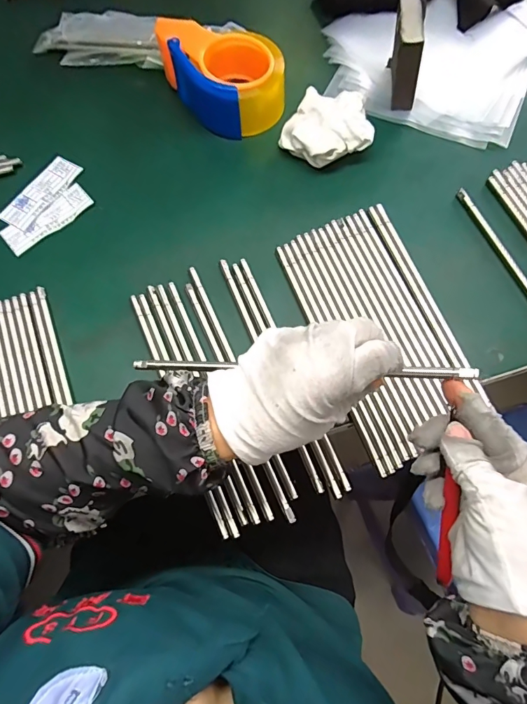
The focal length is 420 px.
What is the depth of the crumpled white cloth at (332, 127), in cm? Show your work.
Edges: (280, 134), (374, 133)
Real size ≈ 10.3 cm
Apparent size = sqrt((374 - 280)^2 + (134 - 133)^2) = 94 px
Depth = focal length * real size / apparent size = 420 * 10.3 / 94 = 46.0 cm
